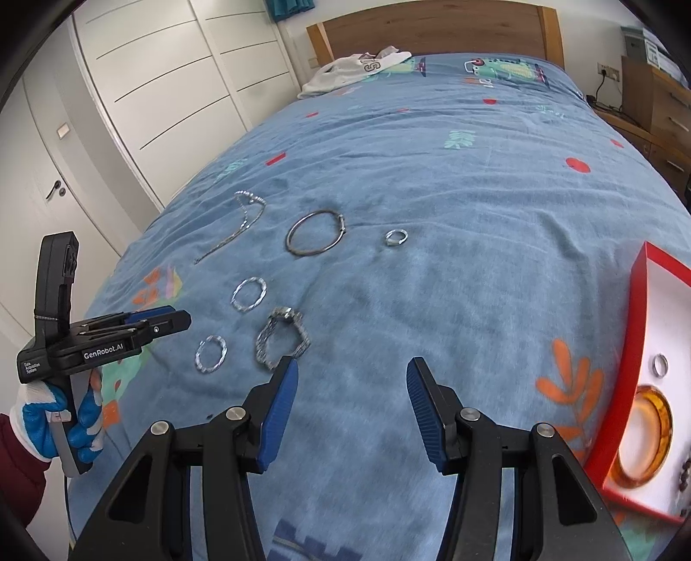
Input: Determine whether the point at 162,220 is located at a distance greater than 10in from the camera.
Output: yes
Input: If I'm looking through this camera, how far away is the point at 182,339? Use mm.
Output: ~252mm
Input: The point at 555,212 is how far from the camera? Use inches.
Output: ~8.3in
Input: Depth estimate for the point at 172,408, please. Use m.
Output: ~0.203m
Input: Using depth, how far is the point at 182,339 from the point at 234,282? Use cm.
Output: ~9.0cm
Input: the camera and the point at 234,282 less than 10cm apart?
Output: no
